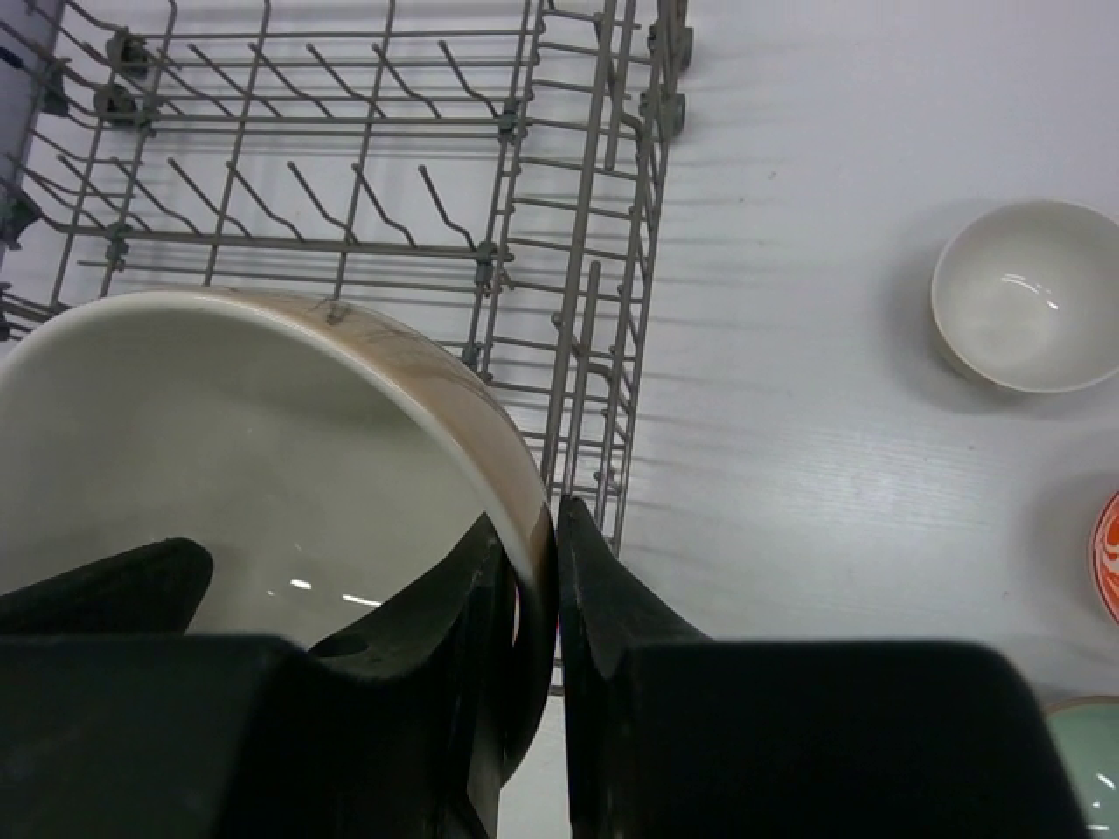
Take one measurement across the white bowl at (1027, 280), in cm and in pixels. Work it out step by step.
True span ≈ 11.1 cm
Edge pixels: (1025, 203), (1025, 392)
Apparent span = 392 − 203 = 189 px
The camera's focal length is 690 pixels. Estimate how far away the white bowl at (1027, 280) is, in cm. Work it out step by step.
Distance from the camera = focal length × true span / apparent span = 690 × 11.1 / 189 = 40.5 cm
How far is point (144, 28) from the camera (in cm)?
59.6
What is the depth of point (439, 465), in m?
0.167
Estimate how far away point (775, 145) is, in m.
0.481
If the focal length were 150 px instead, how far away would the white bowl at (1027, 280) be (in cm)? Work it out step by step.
Distance from the camera = focal length × true span / apparent span = 150 × 11.1 / 189 = 8.8 cm
